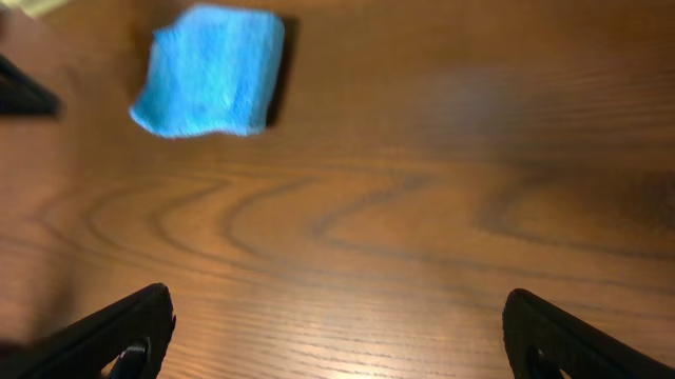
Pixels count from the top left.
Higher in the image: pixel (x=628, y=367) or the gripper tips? In the image, the gripper tips appear higher than pixel (x=628, y=367).
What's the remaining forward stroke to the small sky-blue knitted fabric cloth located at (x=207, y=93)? Looks like 27 cm.
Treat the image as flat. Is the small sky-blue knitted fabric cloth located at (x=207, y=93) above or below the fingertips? In the image, the small sky-blue knitted fabric cloth located at (x=207, y=93) is above the fingertips.
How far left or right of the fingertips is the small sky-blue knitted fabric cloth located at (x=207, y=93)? From here, 12 cm to the left.
